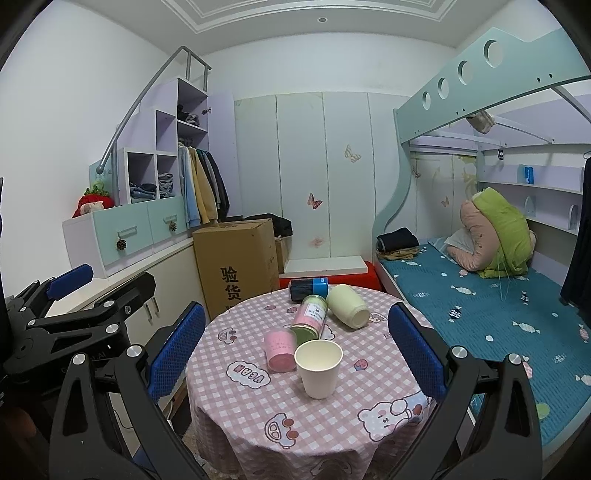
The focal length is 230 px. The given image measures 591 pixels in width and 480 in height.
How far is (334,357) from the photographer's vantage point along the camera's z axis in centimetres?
32.1

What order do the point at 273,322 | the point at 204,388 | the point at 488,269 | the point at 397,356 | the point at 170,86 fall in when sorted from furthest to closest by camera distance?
the point at 170,86 > the point at 488,269 > the point at 273,322 > the point at 397,356 > the point at 204,388

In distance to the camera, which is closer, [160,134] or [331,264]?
[160,134]

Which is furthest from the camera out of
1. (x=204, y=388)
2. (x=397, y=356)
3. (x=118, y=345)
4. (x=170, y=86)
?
(x=170, y=86)

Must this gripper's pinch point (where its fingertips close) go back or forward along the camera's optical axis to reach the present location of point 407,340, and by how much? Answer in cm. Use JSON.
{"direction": "back", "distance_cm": 4.1}

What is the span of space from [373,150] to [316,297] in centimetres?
157.9

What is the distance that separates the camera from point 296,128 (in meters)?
1.72

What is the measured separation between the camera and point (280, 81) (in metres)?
1.64

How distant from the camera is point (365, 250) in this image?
191.2 centimetres

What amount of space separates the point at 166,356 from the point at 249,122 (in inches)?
78.90

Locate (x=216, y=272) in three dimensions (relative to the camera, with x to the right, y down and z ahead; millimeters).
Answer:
(-468, 191, 1302)

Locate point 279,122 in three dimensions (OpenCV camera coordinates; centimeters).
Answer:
(-13.0, -98.1, 172.1)

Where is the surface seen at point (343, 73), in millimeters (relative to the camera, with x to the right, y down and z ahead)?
(423, -1464, 1573)

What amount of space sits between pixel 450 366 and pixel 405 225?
1.98 metres

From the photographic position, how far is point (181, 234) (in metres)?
1.32

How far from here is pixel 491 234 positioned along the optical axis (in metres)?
1.06

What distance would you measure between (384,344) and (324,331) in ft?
0.47

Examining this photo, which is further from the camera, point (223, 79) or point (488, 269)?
point (223, 79)

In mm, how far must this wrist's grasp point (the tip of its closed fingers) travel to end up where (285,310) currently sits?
500

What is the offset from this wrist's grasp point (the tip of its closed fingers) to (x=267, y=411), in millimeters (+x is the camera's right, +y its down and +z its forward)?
(-45, 234, 155)

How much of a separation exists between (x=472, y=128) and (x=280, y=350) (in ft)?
7.91

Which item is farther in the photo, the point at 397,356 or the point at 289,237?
the point at 289,237

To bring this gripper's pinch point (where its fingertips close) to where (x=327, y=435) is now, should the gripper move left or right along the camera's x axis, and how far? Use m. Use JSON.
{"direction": "right", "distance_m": 0.045}

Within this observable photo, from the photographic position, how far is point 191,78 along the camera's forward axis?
166.5cm

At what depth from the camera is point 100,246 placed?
2.301 ft

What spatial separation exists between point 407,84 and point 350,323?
6.947ft

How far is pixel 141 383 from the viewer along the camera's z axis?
1.96 inches
